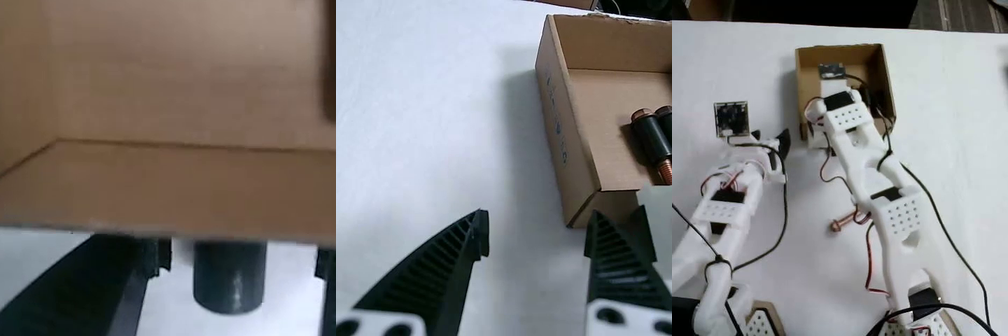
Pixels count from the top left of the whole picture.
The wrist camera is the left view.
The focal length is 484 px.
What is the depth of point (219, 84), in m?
0.120
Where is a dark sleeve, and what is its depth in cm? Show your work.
Position in the image: (230, 277)
Endpoints: (193, 278), (264, 278)
Size in the image = 264 − 193 = 71 px
Real size ≈ 1.8 cm
Distance from the camera = focal length × real size ÷ size in the image = 484 × 1.8 ÷ 71 = 12.3 cm
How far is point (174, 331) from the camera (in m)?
0.146
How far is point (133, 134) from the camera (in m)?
0.126
